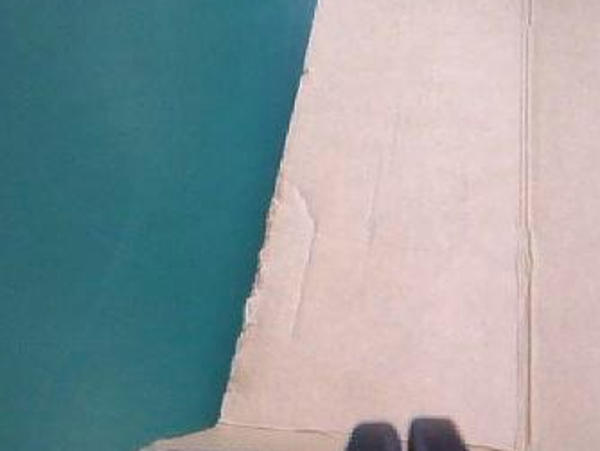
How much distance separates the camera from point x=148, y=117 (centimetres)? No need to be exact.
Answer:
I'd estimate 43 centimetres.
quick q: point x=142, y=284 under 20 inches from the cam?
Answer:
yes
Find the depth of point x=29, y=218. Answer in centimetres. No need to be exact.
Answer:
Around 40 centimetres.
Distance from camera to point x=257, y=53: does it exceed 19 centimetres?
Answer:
yes
